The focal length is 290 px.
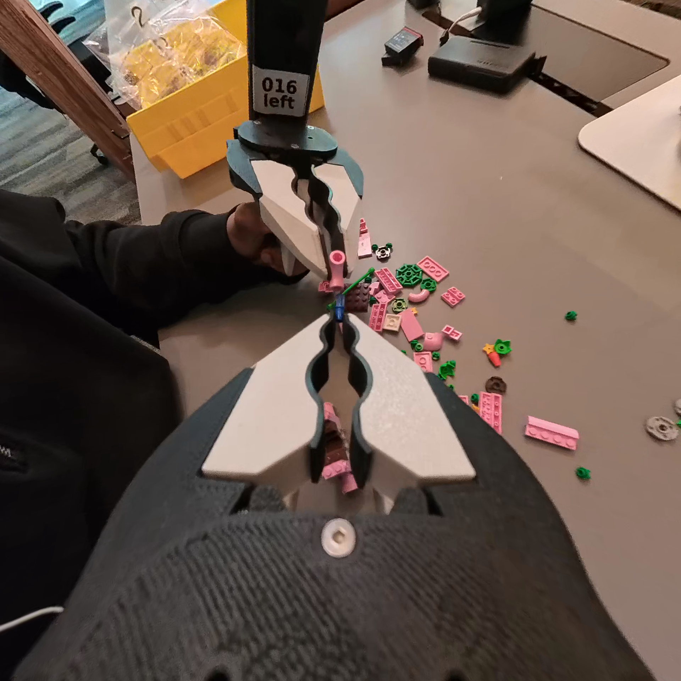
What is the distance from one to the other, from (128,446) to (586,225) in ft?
1.570

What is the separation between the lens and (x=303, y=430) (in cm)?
7.4

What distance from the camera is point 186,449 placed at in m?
0.069

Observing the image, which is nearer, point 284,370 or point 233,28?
point 284,370

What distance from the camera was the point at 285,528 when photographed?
5.1 cm

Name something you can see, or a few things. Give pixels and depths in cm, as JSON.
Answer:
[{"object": "yellow bin", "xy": [206, 121], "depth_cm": 41.6}, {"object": "grey table", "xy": [479, 221], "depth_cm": 31.3}, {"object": "small blue pin", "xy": [339, 307], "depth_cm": 14.8}]

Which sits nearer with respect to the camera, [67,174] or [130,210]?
[130,210]

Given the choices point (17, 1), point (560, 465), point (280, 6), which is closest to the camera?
point (280, 6)

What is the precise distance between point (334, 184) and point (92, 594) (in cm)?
20.2

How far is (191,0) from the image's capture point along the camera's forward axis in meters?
0.444

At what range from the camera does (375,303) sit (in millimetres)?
302

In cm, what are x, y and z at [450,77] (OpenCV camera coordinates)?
(15.9, -37.7, 41.0)

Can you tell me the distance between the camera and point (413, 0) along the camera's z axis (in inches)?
19.91

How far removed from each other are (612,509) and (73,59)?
227.0cm

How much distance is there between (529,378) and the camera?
241mm

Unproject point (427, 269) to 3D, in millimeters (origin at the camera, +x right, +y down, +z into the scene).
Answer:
(92, -75, 303)

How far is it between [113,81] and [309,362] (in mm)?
636

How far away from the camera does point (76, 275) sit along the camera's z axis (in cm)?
30.4
